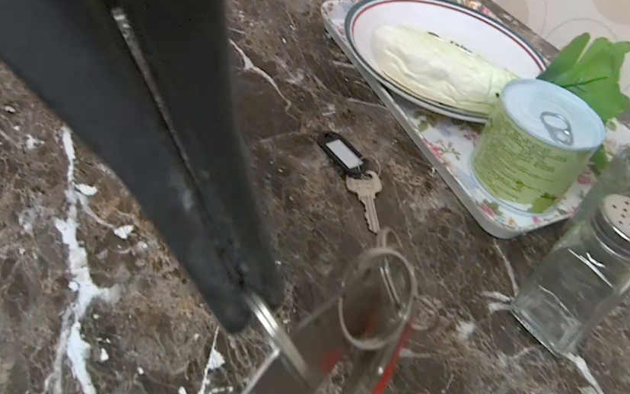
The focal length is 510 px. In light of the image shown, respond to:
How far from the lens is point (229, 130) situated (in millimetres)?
83

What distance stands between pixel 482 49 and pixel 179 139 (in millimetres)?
488

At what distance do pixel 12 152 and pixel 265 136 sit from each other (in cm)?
16.2

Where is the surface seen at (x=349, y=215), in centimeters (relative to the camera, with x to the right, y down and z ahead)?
(2.4, 1.1, 34.2)

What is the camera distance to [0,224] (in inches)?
11.32

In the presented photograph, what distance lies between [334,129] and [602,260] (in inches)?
8.29

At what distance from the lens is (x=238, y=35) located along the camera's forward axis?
463 millimetres

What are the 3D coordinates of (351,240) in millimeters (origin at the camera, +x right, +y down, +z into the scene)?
(24, 25, 328)

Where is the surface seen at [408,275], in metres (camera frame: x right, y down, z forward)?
(0.055, 0.042, 0.302)

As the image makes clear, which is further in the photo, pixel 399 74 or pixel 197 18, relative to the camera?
pixel 399 74

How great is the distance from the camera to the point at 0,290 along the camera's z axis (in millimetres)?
263

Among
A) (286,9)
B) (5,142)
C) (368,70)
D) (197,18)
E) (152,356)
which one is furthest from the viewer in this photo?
(286,9)

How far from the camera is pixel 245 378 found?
25.7cm

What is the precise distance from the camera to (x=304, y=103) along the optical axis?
415mm

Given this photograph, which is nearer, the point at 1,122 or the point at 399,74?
the point at 1,122

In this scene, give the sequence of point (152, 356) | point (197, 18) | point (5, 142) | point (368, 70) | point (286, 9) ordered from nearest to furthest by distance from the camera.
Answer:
point (197, 18) → point (152, 356) → point (5, 142) → point (368, 70) → point (286, 9)

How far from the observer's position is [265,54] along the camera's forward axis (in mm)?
451

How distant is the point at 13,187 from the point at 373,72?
0.268 metres

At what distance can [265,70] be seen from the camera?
43.5 cm

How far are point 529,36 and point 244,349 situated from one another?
501 millimetres

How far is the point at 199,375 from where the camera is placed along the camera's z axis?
9.98 inches

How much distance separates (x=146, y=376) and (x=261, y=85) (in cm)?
24.1

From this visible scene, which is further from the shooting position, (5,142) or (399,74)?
(399,74)
